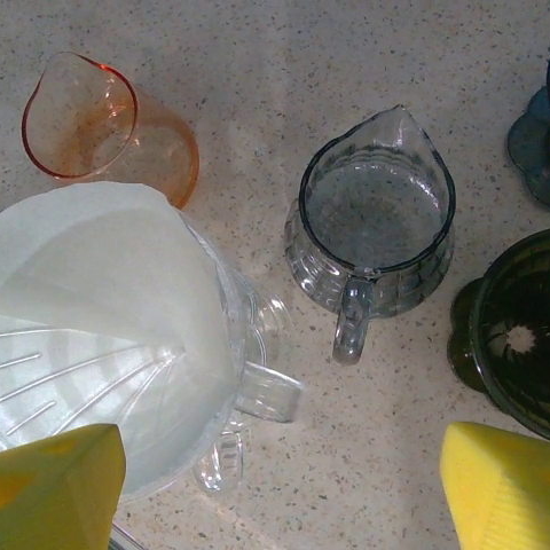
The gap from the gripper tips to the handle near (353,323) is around 139 millimetres.
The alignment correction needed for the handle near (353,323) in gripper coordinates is 38 millimetres right and 48 millimetres down.
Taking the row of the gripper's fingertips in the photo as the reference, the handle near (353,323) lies above it.
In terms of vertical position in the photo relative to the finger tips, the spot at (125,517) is further down.
